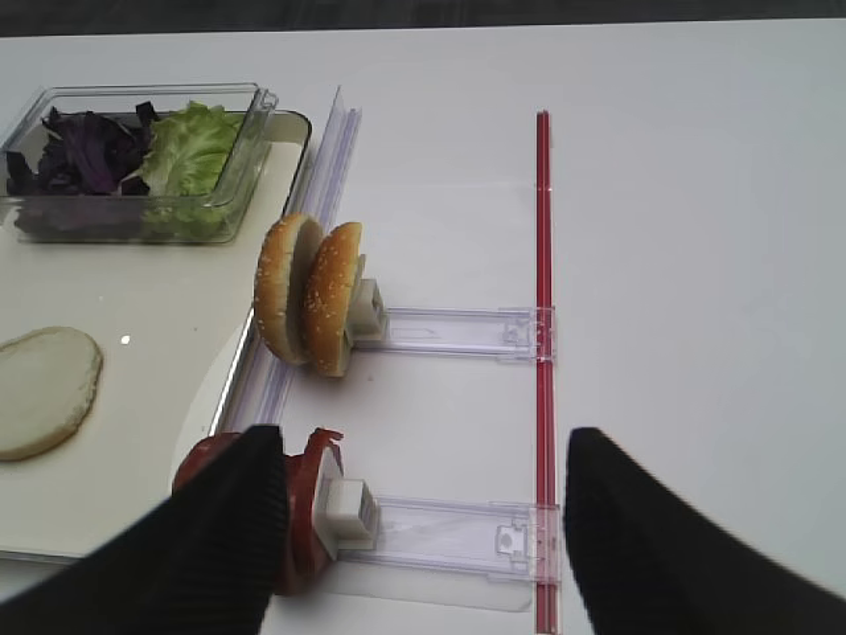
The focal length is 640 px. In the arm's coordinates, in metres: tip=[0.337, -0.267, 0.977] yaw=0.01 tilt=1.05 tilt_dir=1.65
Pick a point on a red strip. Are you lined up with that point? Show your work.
Red strip: at (547, 592)
Where the gripper would land if lowered vertically: below the image
Error right in the image: about 0.034 m
Error up in the image: about 0.034 m
Image right, in the arm's axes = (cos(yaw), sin(yaw)) = (cos(0.01), sin(0.01)) = (1.000, 0.010)
Image up, in the arm's axes = (-sin(yaw), cos(yaw)) = (-0.010, 1.000)
Move = error right * image right + error up * image up = 0.034 * (1.000, 0.010) + 0.034 * (-0.010, 1.000) = (0.034, 0.034) m
Target = tip + move = (0.337, -0.267) + (0.034, 0.034) = (0.371, -0.233) m
Length of the move = sqrt(0.034^2 + 0.034^2) = 0.048 m
Lined up (within 0.02 m)? 0.048 >= 0.02, so no
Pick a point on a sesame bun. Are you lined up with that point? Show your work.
Sesame bun: at (292, 241)
Where the gripper would land if lowered vertically: below the image
Error right in the image: about -0.087 m
Error up in the image: about 0.191 m
Image right, in the arm's axes = (cos(yaw), sin(yaw)) = (cos(0.01), sin(0.01)) = (1.000, 0.010)
Image up, in the arm's axes = (-sin(yaw), cos(yaw)) = (-0.010, 1.000)
Move = error right * image right + error up * image up = -0.087 * (1.000, 0.010) + 0.191 * (-0.010, 1.000) = (-0.089, 0.190) m
Target = tip + move = (0.337, -0.267) + (-0.089, 0.190) = (0.248, -0.077) m
Length of the move = sqrt((-0.089)^2 + 0.190^2) = 0.210 m
Lined up (within 0.02 m)? 0.210 >= 0.02, so no
